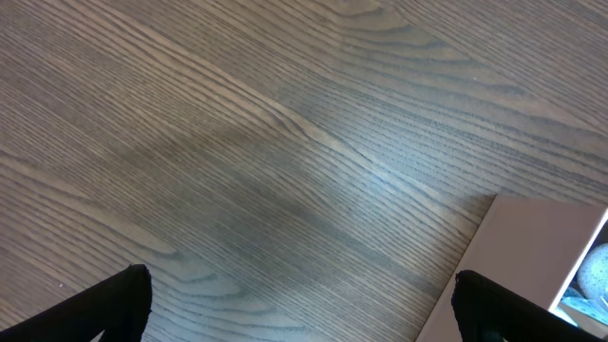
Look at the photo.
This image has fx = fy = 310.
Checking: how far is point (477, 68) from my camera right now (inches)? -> 10.9 inches
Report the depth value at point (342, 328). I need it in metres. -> 0.276 metres
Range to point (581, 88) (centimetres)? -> 27.4 centimetres
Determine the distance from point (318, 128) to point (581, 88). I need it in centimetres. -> 23.9 centimetres
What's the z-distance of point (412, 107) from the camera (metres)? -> 0.276 metres
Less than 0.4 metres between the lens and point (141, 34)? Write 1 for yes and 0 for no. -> 1
